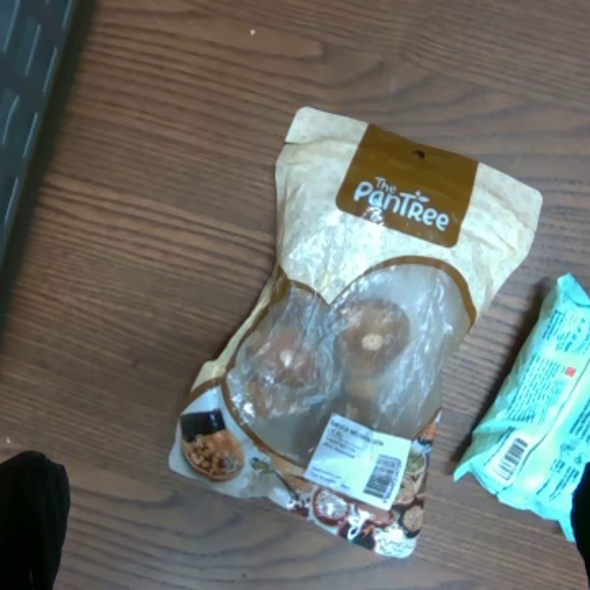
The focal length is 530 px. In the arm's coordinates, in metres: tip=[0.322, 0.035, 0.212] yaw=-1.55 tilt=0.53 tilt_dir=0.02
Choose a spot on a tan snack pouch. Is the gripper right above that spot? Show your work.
Tan snack pouch: at (307, 428)
Where the gripper would land: (313, 387)
Gap right in the picture: about -0.003 m
Gap up in the picture: about -0.022 m
Picture right, in the arm's axes = (cos(yaw), sin(yaw)) = (cos(-1.55), sin(-1.55)) = (0.021, -1.000)
Picture up, in the arm's axes = (-sin(yaw), cos(yaw)) = (1.000, 0.021)
Move = gap right * picture right + gap up * picture up = -0.003 * (0.021, -1.000) + (-0.022) * (1.000, 0.021) = (-0.022, 0.003) m
Goal = tip + move = (0.322, 0.035) + (-0.022, 0.003) = (0.300, 0.038) m
Distance to move = sqrt((-0.022)^2 + 0.003^2) = 0.022 m
Lined up (within 0.02 m)? 0.022 >= 0.02, so no
